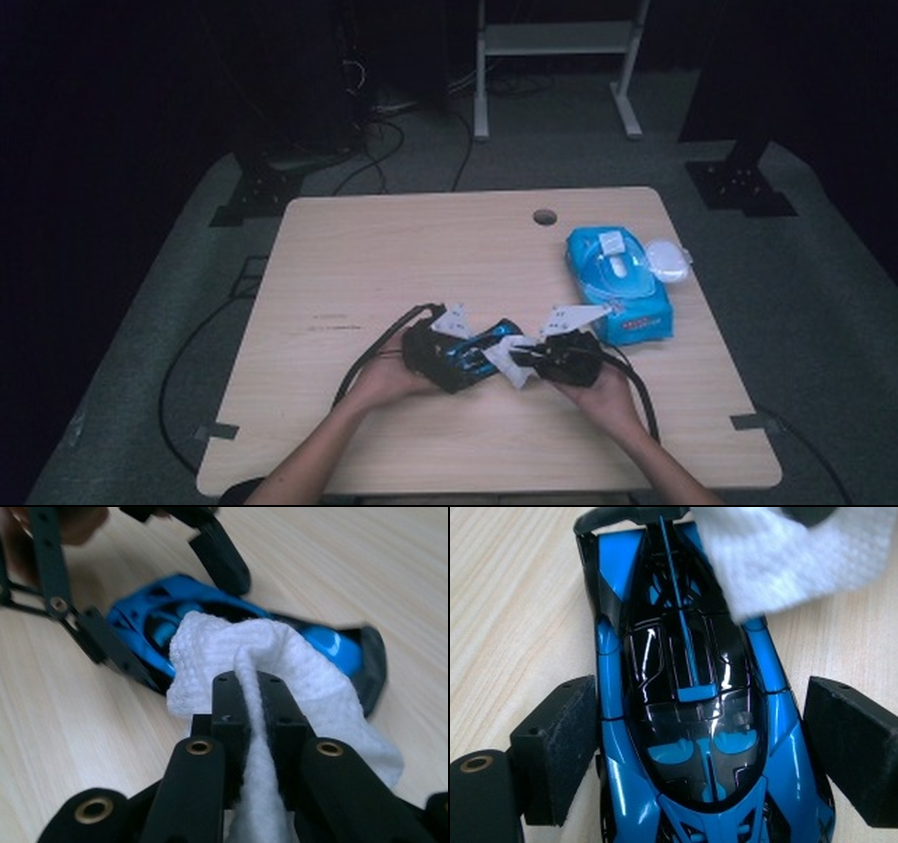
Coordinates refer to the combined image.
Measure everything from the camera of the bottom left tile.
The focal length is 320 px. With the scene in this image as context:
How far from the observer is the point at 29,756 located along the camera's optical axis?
0.151 m

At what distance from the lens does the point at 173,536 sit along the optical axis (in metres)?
0.253

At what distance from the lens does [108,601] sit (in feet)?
0.697

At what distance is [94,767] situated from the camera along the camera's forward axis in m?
0.147

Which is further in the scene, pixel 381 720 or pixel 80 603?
pixel 80 603

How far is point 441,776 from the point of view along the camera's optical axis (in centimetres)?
13.7

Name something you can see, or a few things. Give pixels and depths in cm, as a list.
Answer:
- wipe [313, 674]: 12.0 cm

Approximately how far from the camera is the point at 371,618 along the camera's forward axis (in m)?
0.191

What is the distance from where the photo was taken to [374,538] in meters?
0.236

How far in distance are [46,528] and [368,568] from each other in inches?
7.63

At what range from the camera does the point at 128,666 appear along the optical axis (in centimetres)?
14.2

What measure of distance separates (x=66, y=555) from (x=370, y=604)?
0.229 metres

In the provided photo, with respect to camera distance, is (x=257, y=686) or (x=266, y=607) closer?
(x=257, y=686)

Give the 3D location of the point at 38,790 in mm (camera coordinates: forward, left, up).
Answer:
(142, 85, -53)

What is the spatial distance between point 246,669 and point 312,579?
134 mm

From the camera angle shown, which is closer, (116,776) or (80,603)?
(116,776)

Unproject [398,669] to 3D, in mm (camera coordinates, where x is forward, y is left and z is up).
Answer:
(169, -92, 3)

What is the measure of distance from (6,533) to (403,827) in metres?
0.160
